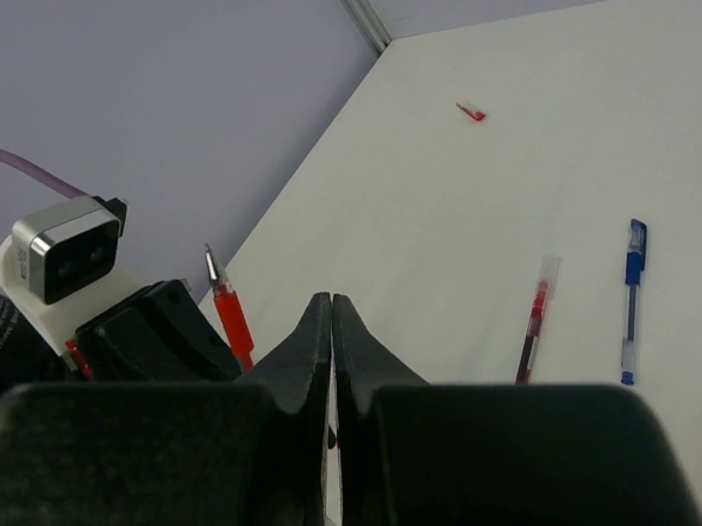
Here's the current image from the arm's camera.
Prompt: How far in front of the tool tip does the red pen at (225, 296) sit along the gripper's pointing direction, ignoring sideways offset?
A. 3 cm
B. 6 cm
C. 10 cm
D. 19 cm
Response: A.

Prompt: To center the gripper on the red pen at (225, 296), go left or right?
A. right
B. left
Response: B.

